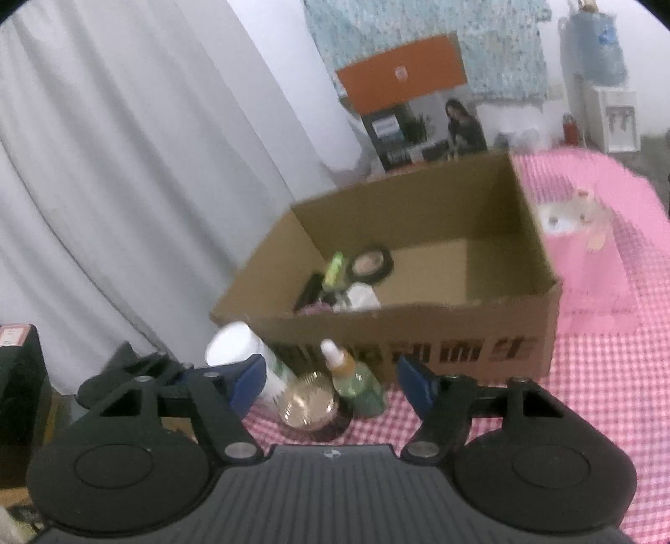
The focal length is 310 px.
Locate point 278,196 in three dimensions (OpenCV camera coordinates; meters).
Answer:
(-0.269, -0.445, 1.496)

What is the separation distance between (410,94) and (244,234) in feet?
3.100

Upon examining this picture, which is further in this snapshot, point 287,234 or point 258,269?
point 287,234

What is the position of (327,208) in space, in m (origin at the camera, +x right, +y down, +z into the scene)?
(-0.006, -0.106, 0.423)

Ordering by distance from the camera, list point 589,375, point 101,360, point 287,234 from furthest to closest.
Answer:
1. point 101,360
2. point 287,234
3. point 589,375

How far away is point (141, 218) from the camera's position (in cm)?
101.5

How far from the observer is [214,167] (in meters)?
1.239

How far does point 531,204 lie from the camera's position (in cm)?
20.4

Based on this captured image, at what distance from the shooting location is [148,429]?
5.7 cm

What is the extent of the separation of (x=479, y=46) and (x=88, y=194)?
1.933 m

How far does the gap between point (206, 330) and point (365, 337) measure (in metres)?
1.189

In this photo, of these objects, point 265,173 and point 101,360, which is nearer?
point 101,360

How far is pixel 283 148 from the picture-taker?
145.5 centimetres

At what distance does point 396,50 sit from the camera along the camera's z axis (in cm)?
83.7

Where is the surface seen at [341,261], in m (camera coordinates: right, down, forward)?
(0.015, -0.036, 0.466)

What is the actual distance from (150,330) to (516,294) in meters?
1.154

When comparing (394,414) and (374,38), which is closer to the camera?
(394,414)

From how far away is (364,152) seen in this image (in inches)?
71.91

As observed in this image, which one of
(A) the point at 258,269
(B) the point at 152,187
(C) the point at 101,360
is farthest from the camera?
(B) the point at 152,187

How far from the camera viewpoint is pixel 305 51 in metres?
1.384

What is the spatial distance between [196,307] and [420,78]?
1260mm

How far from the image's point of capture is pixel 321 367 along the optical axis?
0.978ft

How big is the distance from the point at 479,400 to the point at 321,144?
158.2 cm
